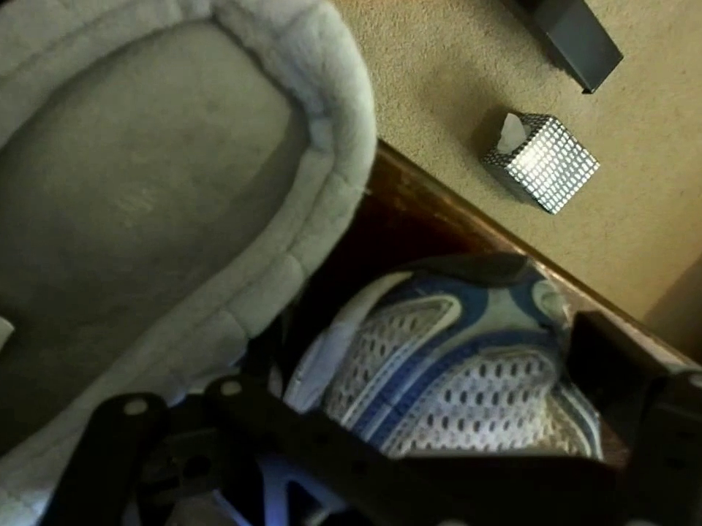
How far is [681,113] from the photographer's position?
1.010m

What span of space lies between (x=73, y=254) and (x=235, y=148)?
47 millimetres

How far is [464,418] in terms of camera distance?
0.447 ft

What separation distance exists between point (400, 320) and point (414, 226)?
0.145ft

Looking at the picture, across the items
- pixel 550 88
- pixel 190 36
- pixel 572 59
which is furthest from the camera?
pixel 550 88

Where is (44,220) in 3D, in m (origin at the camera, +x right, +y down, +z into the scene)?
(-0.072, -0.010, 0.124)

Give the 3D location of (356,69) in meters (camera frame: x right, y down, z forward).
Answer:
(0.001, -0.044, 0.123)

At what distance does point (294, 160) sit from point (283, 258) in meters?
0.024

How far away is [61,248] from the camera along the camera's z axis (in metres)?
0.126

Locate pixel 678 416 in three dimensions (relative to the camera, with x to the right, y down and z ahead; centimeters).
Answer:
(5.9, 2.8, 10.0)

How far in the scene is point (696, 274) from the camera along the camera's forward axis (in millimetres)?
1106

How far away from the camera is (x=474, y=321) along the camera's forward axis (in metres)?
0.140

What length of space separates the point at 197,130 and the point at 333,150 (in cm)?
3.2

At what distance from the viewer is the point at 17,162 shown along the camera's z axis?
119mm

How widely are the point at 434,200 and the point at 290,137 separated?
6.4 cm

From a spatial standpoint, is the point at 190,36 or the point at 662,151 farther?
the point at 662,151

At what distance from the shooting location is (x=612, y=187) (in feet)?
3.374

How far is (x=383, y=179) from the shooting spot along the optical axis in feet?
0.556

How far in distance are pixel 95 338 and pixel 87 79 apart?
64 mm

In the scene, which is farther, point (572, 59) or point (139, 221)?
point (572, 59)

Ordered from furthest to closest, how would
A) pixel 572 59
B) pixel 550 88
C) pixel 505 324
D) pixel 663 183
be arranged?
pixel 663 183 → pixel 550 88 → pixel 572 59 → pixel 505 324

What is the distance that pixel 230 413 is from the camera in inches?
4.10

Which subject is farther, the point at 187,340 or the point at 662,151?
the point at 662,151
